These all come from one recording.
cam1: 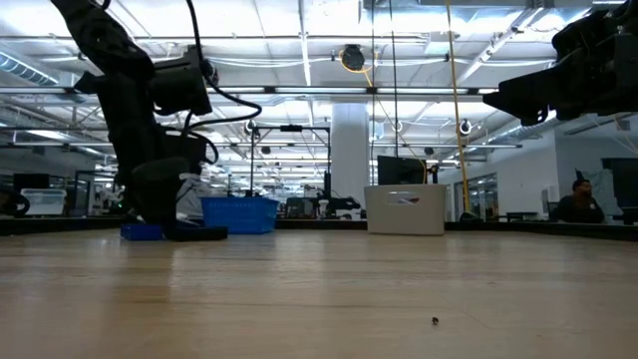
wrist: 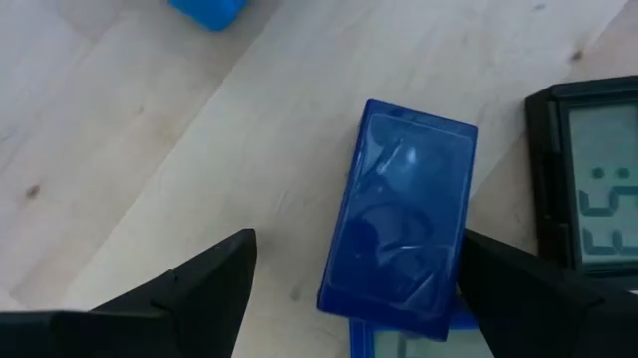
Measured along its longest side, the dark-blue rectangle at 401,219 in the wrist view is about 6.0 cm.
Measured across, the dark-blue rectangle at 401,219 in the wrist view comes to 3.3 cm.
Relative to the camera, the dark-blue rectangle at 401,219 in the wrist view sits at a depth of 8.8 cm.
